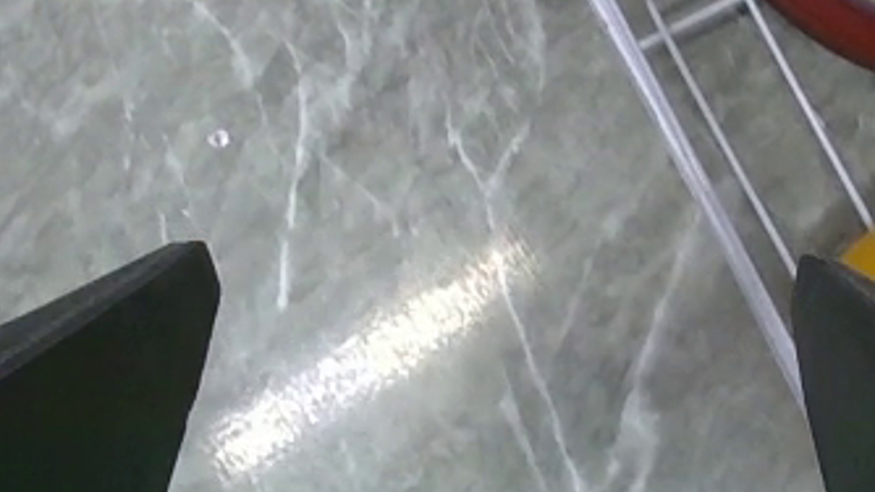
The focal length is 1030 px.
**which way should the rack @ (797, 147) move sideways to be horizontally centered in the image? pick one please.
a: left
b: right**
a

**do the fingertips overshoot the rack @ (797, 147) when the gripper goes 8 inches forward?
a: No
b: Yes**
b

